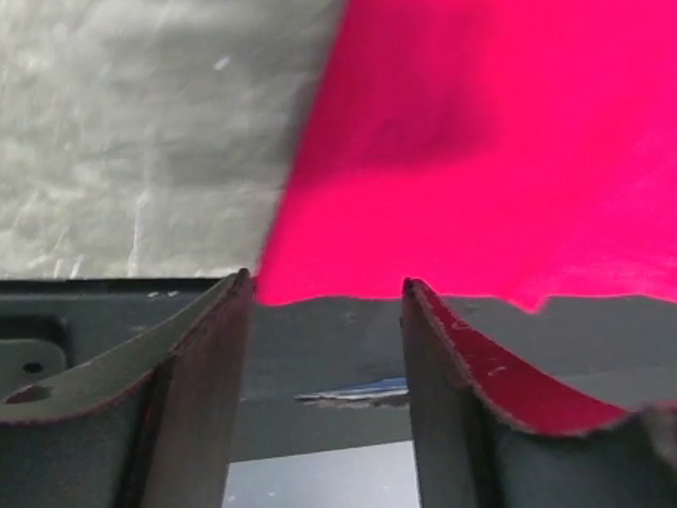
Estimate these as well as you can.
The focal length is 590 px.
Operator: Has the spot at <5, 288> got more than 7.7 centimetres of space between it and the camera? Write 1 for yes and 0 for no.
Robot: 1
Operator: I'd like to know the distance between the spot at <137, 221> and the spot at <493, 252>.
Robot: I'd say 12.7 centimetres.
Operator: In this picture, how far from the camera is the spot at <385, 277>?
Robot: 22.0 centimetres.
Operator: quick q: the spot at <351, 370> farther from cam than the spot at <213, 472>? Write 1 for yes and 0 for no.
Robot: 1
Operator: Report the depth value at the spot at <382, 451>.
Robot: I'd estimate 32.6 centimetres.
Operator: Estimate depth: the spot at <493, 252>.
Robot: Close to 22.1 centimetres.
Operator: I'd like the distance from the camera to the spot at <137, 221>.
Robot: Estimated at 18.0 centimetres.
Operator: Tell me the distance between the spot at <213, 472> and the spot at <5, 288>.
Robot: It's about 11.6 centimetres.
